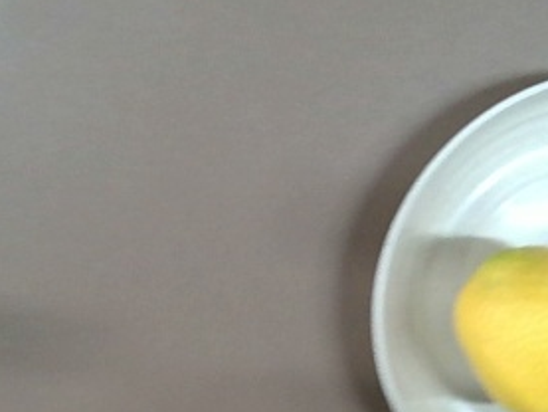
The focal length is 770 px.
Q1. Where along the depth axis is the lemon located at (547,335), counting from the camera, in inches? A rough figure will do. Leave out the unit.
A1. 11

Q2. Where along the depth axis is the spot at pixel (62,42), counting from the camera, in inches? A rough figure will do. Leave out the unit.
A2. 13

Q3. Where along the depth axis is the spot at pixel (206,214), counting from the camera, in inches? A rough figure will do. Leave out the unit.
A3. 13

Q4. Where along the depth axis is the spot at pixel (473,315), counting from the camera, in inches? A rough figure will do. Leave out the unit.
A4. 12

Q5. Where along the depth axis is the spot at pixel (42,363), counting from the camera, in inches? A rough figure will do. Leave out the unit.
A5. 13

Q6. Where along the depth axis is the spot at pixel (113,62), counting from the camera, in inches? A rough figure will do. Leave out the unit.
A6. 13

